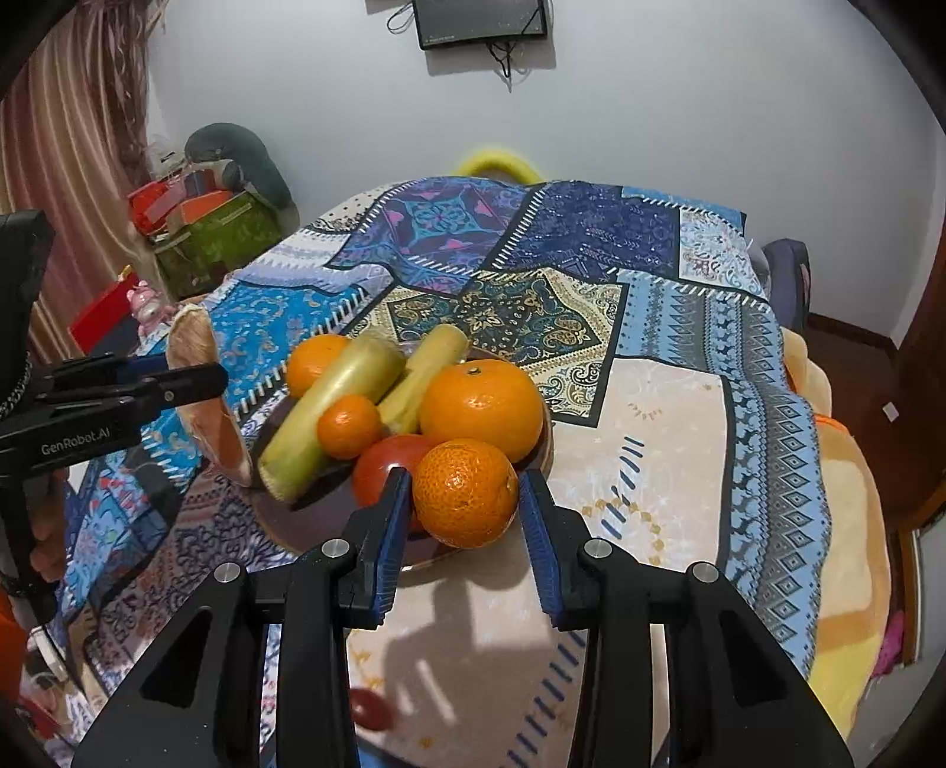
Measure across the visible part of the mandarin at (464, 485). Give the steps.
Real size ≈ 3.7 cm
Edges: (462, 438), (469, 549)
Size in pixels = √((469 - 462)² + (549 - 438)²) = 111 px
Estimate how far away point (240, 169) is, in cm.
108.1
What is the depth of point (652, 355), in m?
0.262
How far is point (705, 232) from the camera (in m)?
0.339
